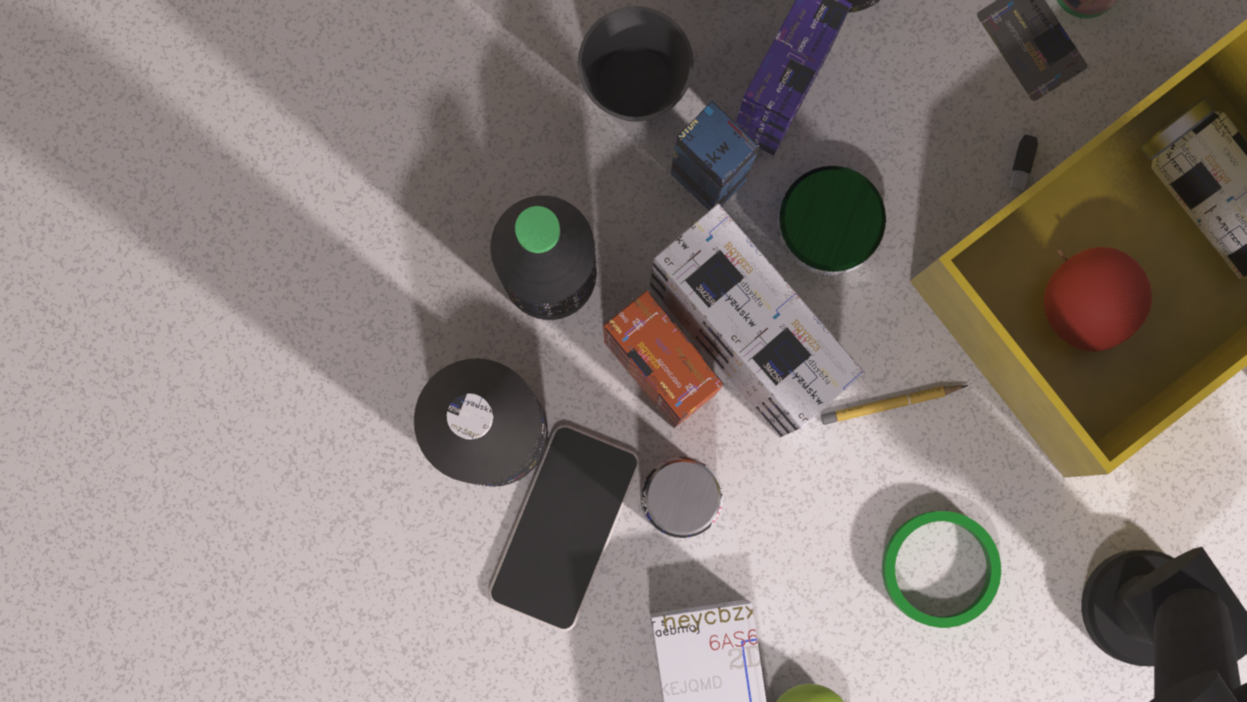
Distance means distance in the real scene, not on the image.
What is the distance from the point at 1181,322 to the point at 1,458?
0.953 m

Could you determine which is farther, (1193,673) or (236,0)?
(236,0)

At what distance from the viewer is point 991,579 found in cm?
184.8

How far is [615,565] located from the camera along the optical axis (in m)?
1.872

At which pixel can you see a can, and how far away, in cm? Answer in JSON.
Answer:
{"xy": [831, 220], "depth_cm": 185.6}

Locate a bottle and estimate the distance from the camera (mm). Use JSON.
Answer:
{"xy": [480, 423], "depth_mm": 1568}

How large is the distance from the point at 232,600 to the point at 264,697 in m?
0.081

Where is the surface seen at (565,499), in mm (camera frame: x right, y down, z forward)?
(-46, 118, 1867)

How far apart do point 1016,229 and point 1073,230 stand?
4.6 centimetres

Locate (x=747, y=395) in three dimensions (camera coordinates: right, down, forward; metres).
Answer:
(0.098, 0.035, 1.840)

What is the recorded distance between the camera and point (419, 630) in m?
1.868

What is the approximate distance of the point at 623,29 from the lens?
1855 mm

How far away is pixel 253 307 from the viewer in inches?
74.20

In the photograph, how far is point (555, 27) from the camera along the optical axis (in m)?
1.901

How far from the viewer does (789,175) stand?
1.894 m

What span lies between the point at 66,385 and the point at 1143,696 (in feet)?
2.939

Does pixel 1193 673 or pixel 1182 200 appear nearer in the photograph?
pixel 1193 673

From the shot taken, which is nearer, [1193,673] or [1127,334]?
[1193,673]

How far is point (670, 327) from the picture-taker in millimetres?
1710
